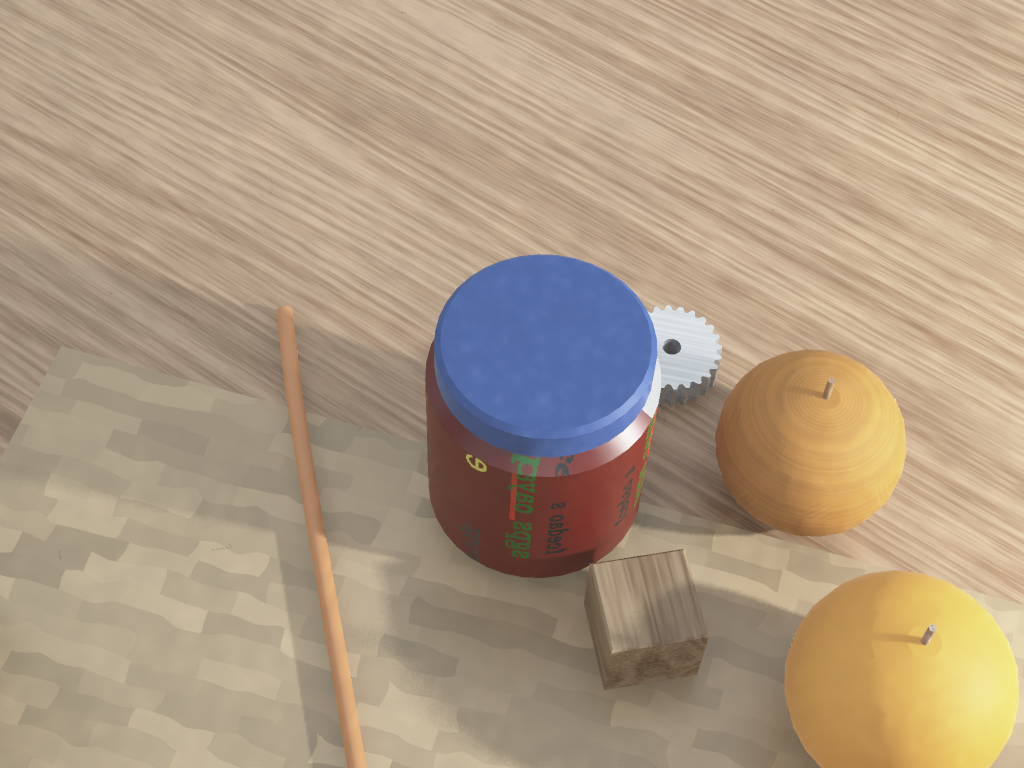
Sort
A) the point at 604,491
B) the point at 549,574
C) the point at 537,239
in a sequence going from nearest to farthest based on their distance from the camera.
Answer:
the point at 604,491 → the point at 549,574 → the point at 537,239

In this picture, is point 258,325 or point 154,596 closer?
point 154,596

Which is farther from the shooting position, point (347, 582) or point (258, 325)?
point (258, 325)

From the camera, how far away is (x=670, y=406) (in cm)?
62.9

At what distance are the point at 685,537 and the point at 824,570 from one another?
0.166 feet

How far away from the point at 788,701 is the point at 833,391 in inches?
4.16

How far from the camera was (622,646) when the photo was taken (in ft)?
1.771

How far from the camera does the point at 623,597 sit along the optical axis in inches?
21.63

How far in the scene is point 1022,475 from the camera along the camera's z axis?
0.618m

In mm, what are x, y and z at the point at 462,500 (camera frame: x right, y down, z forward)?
(-17, 39, 556)

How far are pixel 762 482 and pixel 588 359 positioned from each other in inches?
3.32

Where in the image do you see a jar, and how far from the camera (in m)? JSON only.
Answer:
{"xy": [540, 414], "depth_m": 0.511}

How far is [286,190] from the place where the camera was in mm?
682

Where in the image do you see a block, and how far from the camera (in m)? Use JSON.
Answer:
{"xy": [645, 619], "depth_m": 0.545}

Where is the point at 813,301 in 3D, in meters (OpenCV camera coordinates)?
(0.120, -0.033, 0.658)

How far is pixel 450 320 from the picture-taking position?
1.737 feet

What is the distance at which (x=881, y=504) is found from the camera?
0.576m

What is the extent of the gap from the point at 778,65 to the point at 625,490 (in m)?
0.258

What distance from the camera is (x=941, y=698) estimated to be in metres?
0.499
